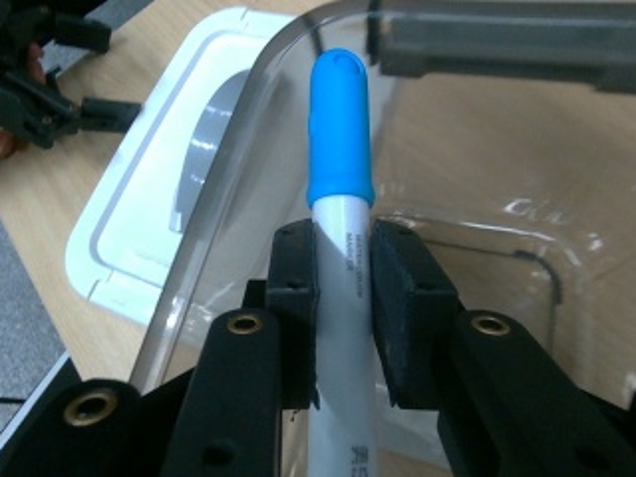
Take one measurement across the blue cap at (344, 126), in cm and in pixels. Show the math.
Physical size ≈ 1.7 cm
Edges: (309, 126), (368, 126)
Size in the image = 368 − 309 = 59 px
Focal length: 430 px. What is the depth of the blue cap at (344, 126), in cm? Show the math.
Distance from the camera = focal length × physical size ÷ size in the image = 430 × 1.7 ÷ 59 = 12.4 cm
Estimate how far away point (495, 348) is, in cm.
6.6
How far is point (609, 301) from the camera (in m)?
0.213
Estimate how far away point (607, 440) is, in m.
0.049
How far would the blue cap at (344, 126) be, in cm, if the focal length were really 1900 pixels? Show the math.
Distance from the camera = focal length × physical size ÷ size in the image = 1900 × 1.7 ÷ 59 = 54.7 cm
